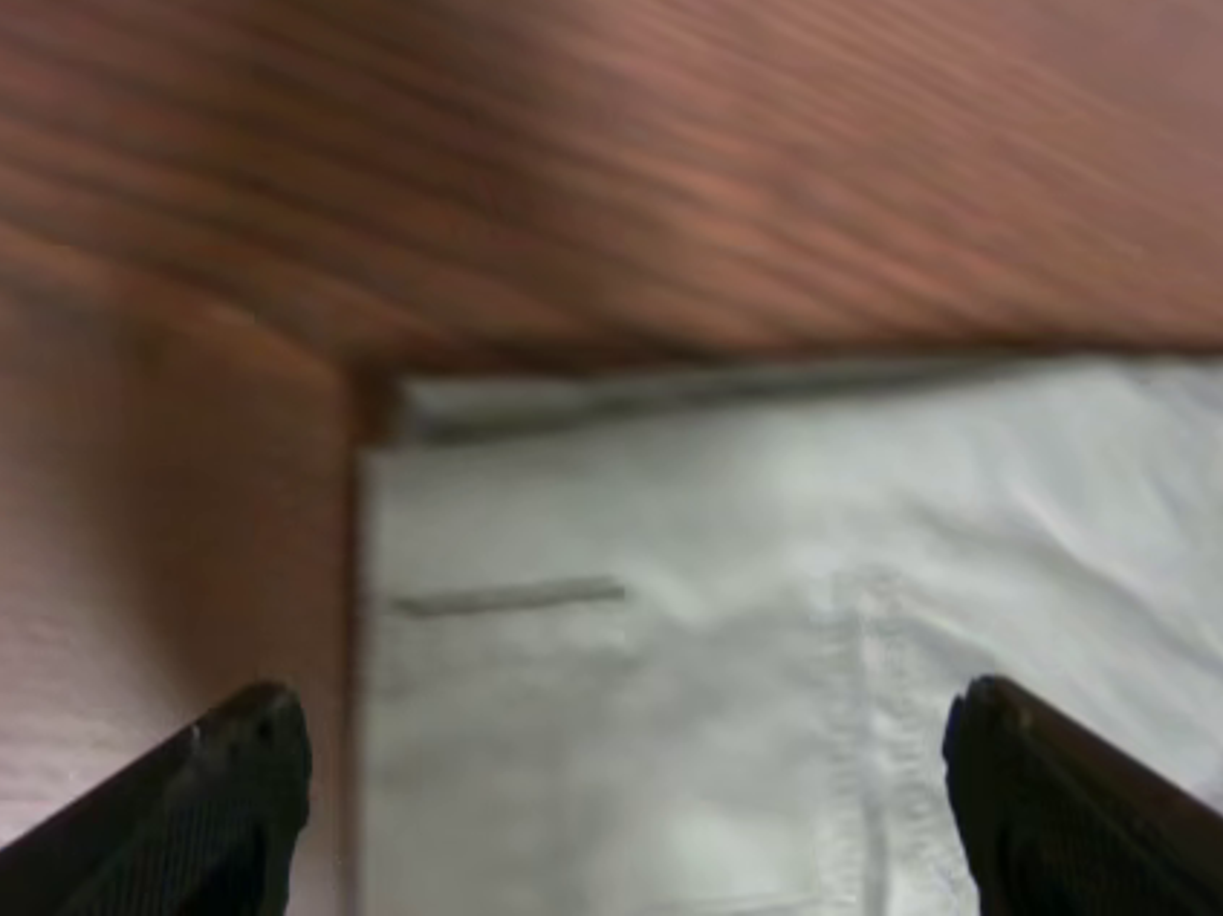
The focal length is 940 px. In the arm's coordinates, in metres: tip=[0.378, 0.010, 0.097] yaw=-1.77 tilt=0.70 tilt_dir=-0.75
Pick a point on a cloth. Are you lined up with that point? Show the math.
Cloth: pixel (698, 588)
Going straight down, the gripper lands at: (411, 619)
Error right in the picture: about 0.065 m
Error up in the picture: about 0.005 m
Picture right, in the arm's axes = (cos(yaw), sin(yaw)) = (cos(-1.77), sin(-1.77)) = (-0.198, -0.980)
Picture up, in the arm's axes = (-sin(yaw), cos(yaw)) = (0.980, -0.198)
Move = error right * picture right + error up * picture up = 0.065 * (-0.198, -0.980) + 0.005 * (0.980, -0.198) = (-0.008, -0.065) m
Goal = tip + move = (0.378, 0.010) + (-0.008, -0.065) = (0.370, -0.055) m
Distance to move = sqrt((-0.008)^2 + (-0.065)^2) = 0.065 m
Lined up (within 0.02 m)? 0.065 >= 0.02, so no
